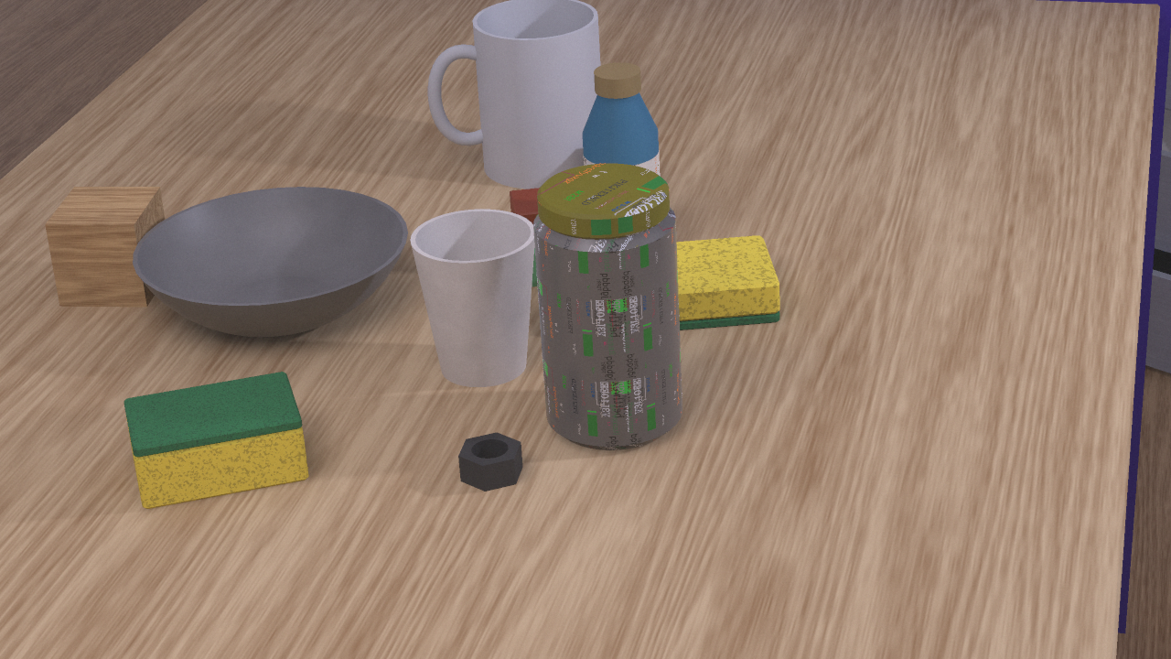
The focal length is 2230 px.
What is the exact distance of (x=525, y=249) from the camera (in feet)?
4.318

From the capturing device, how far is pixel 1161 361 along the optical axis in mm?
2617

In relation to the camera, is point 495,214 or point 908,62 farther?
point 908,62

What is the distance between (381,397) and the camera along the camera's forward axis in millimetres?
1346

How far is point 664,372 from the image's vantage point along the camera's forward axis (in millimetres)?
1263

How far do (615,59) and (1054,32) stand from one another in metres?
0.363

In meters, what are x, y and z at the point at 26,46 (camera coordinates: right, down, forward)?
(-0.964, -0.489, 3.843)

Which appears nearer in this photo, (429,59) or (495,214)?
(495,214)

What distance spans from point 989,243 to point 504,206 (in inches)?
13.48

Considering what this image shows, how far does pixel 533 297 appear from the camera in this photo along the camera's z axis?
145.6cm

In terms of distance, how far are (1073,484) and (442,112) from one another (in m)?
0.592

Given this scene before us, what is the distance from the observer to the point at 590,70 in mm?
1588

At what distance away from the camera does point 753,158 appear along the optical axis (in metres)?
1.637

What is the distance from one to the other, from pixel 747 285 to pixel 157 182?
501 mm

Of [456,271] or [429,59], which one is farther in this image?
[429,59]

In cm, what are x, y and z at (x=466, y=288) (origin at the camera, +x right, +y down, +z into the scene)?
(-7.0, -2.4, 131.0)

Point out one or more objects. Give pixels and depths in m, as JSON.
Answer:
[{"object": "cup", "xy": [478, 292], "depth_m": 1.312}, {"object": "cube", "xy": [102, 244], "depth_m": 1.453}]

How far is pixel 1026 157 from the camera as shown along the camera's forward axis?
5.293ft
